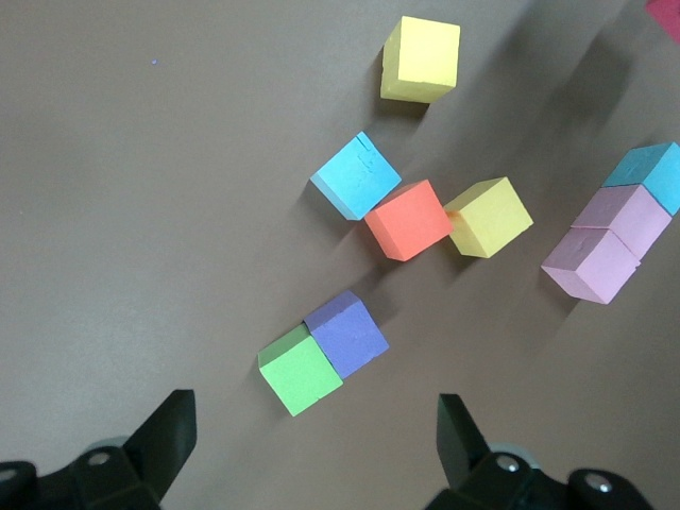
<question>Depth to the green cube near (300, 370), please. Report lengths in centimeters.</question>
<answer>39.9</answer>
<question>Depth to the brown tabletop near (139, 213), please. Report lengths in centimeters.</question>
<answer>41.5</answer>
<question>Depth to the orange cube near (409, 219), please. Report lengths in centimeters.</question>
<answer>40.7</answer>
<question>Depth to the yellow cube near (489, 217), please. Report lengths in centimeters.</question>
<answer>42.3</answer>
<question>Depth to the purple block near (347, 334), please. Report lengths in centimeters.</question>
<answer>40.4</answer>
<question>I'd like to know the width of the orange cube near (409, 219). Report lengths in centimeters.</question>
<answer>8.0</answer>
